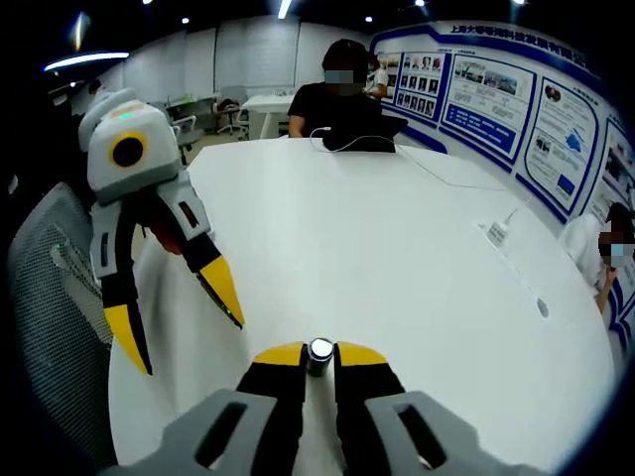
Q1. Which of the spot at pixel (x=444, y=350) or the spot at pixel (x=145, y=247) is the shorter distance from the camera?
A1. The spot at pixel (x=444, y=350)

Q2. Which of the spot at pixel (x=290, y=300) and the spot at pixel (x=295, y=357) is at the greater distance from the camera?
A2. The spot at pixel (x=290, y=300)

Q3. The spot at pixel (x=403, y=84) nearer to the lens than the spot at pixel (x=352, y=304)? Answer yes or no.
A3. No

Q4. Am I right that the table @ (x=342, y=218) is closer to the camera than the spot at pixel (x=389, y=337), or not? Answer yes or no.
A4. No

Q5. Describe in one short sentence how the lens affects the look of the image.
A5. The wide-angle lens bends straight lines and leaves dark corners around the view.

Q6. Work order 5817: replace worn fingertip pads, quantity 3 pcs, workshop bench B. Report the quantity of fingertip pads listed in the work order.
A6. The work order lists 3 pcs of fingertip pads.

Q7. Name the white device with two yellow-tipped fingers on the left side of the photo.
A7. A robotic gripper

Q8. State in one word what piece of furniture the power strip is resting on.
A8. Table

